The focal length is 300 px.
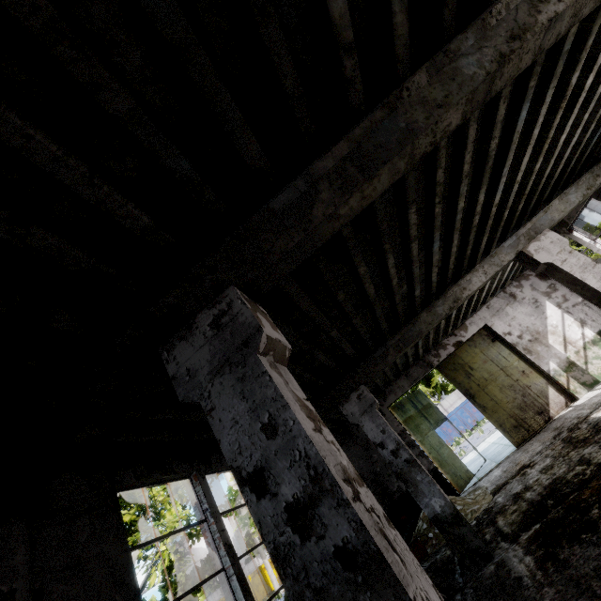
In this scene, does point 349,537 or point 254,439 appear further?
point 254,439

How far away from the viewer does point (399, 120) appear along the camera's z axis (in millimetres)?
2594

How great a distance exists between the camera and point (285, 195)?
103 inches

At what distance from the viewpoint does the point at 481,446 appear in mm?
17828

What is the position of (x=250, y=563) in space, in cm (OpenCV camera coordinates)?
(-613, 3216, 3669)

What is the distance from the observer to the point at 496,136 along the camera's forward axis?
14.3 ft

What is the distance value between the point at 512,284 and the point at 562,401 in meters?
4.86

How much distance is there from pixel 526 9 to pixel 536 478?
30.5 feet

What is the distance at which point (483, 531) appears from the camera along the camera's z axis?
703 centimetres

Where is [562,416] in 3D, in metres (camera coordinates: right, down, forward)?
(9.14, 4.04, 10.46)

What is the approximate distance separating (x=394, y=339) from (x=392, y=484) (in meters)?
7.54

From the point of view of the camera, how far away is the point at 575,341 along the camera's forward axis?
37.6ft

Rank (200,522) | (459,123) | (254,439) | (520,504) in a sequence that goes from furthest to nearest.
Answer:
(520,504) > (200,522) > (459,123) > (254,439)

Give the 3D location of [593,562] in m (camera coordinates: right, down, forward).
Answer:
(3.72, 3.33, 3.83)

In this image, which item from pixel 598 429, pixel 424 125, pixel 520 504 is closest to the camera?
pixel 424 125

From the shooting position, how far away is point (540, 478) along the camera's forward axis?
727 centimetres

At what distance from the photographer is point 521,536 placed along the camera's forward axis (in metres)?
5.59

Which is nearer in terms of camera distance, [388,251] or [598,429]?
[388,251]

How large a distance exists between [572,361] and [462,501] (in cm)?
688

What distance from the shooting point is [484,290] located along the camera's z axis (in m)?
11.1

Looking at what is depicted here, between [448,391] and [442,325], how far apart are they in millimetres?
33619

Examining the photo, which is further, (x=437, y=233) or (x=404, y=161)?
(x=437, y=233)

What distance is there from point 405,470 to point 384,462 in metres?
6.36
